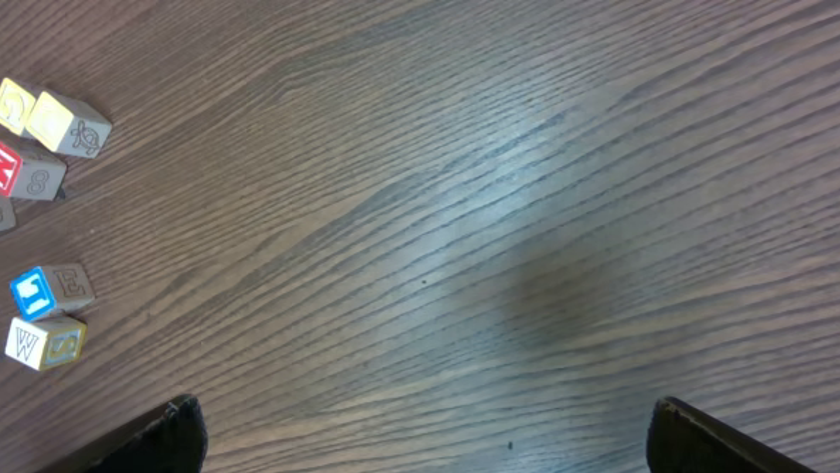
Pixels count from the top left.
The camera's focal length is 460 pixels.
Question: In which horizontal direction in the image must the pale block at (23, 170) be moved to line up with the gripper?
Answer: right

Question: To align with the stationary gripper, must the cream hammer-marked cube at (67, 125) move right? Answer yes or no.
Answer: Yes

Question: Which vertical direction in the frame moves the gripper away from the cream hammer-marked cube at (67, 125)?
Answer: down

Question: If the gripper moves 480 millimeters straight forward, do its fingertips undershoot the position level with the pale block at (23, 170)? Answer yes or no.
Answer: No

